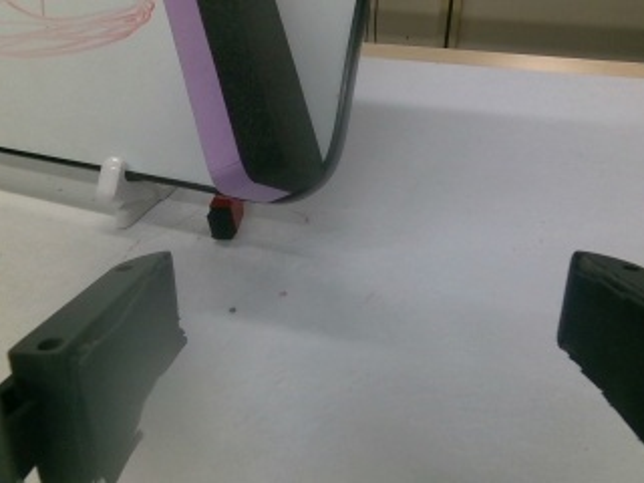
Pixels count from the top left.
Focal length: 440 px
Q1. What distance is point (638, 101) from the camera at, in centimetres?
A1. Along the camera's viewing axis, point (638, 101) is 29.9 cm out.

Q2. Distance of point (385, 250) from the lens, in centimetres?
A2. The distance from the camera to point (385, 250) is 20.2 cm.

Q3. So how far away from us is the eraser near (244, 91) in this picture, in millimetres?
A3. The eraser near (244, 91) appears at a camera distance of 145 mm.

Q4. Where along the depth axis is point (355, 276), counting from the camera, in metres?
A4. The distance between the lens and point (355, 276) is 0.191 m.

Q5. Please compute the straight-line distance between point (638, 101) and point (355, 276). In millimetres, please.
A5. Point (638, 101) and point (355, 276) are 258 mm apart.

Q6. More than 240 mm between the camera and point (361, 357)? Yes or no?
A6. no

